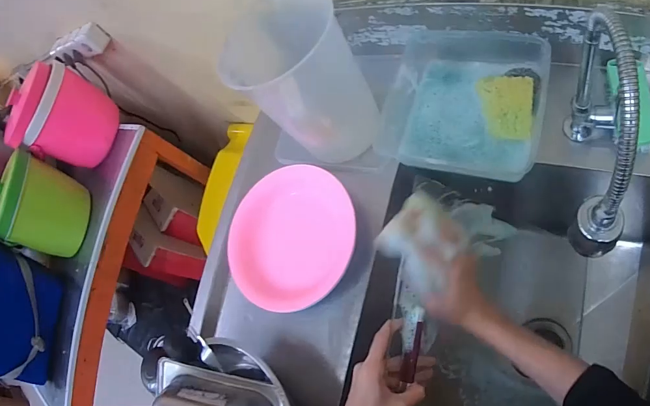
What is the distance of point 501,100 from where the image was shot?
441 mm

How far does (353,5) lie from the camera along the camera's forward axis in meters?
0.509

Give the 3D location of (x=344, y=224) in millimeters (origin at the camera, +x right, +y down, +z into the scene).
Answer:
(23, 27, 495)

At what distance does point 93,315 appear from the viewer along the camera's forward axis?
84.7 centimetres

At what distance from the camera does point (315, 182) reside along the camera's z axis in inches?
20.58

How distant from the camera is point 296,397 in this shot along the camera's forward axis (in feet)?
1.600

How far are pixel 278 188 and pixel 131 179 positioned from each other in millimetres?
572

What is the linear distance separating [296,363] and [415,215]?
25.4 centimetres

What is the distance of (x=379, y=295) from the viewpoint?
0.484 metres

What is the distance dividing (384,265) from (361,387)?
16.5 centimetres

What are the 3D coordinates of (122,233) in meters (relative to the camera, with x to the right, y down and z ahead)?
(-0.524, 0.082, 0.927)

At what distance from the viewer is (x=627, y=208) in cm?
60.9

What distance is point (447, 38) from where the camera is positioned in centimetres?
51.0

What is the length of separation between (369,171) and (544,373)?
34.0 centimetres

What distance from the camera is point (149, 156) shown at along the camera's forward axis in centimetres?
94.4

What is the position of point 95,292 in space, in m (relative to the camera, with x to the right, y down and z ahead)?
(-0.577, 0.219, 0.854)
